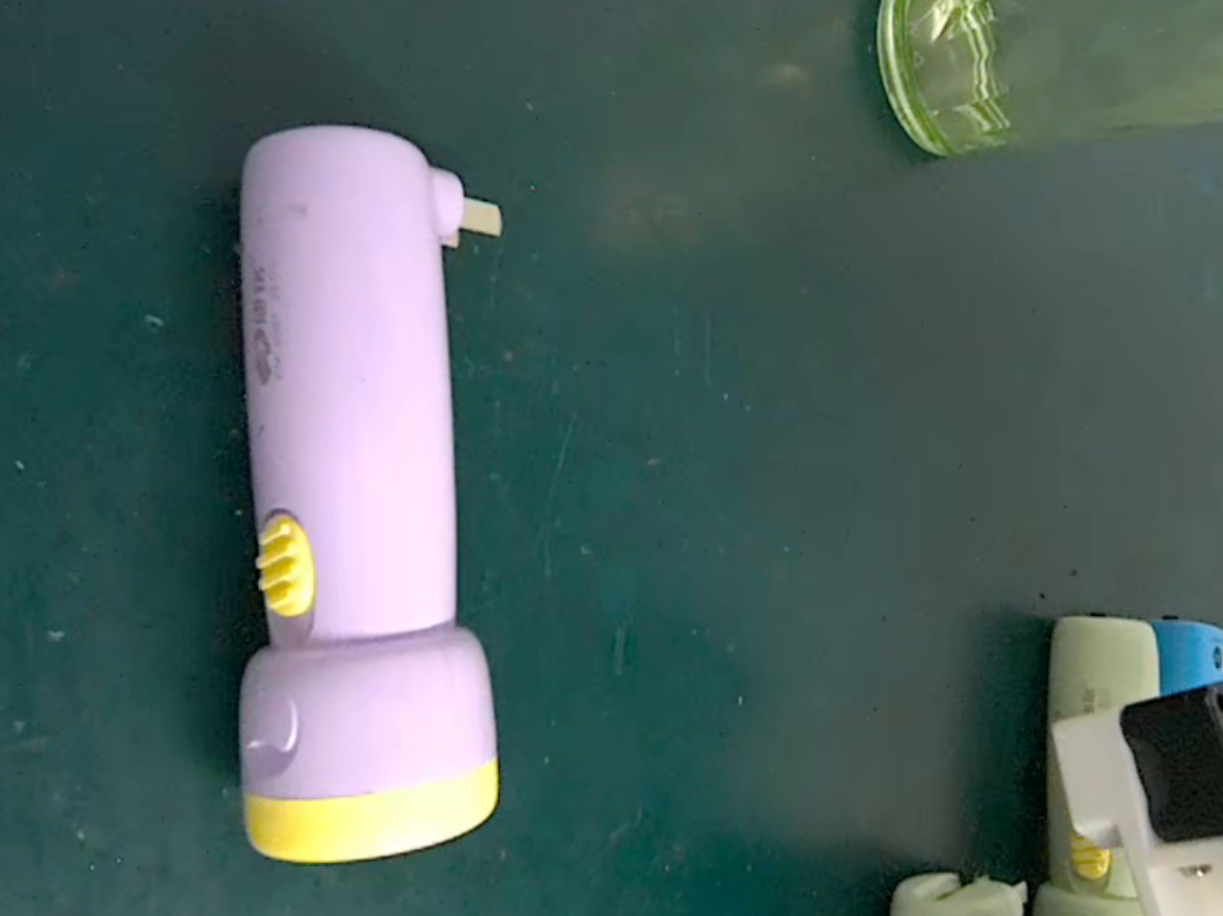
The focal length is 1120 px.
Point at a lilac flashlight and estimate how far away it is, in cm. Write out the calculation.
Location: (364, 705)
Endpoints: (368, 858), (370, 130)
Apparent span = sqrt((370 - 368)**2 + (858 - 130)**2) = 728 px
Actual span ~ 12.0 cm
Depth = focal length * actual span / apparent span = 1120 * 12.0 / 728 = 18.5 cm
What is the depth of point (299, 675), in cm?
19.2
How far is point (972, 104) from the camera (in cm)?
33.7
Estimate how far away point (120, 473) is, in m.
0.203
